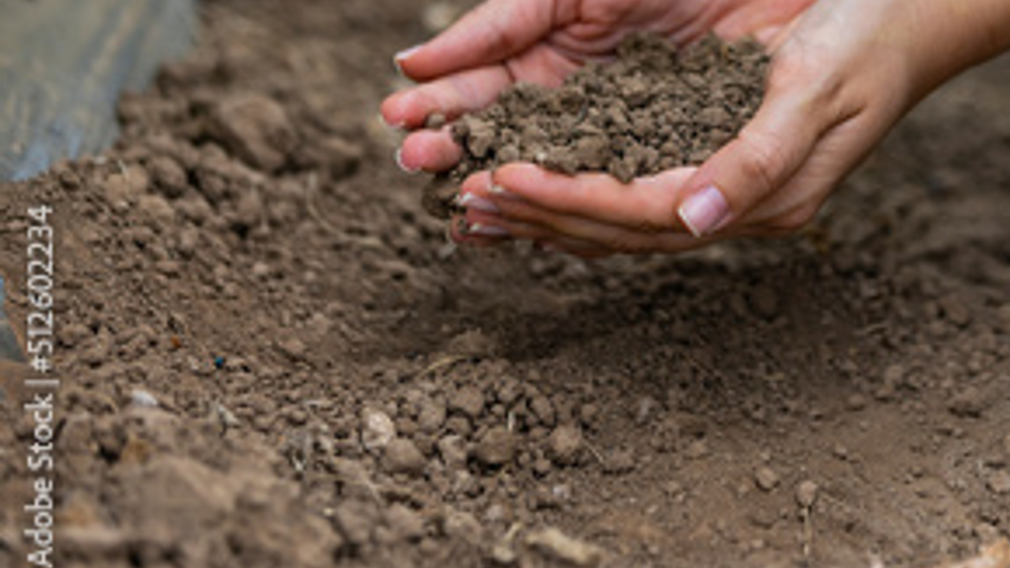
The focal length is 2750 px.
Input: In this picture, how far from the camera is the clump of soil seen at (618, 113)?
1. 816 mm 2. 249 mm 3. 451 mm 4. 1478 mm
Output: 1.
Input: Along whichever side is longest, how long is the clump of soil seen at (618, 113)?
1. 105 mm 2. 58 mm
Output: 1.
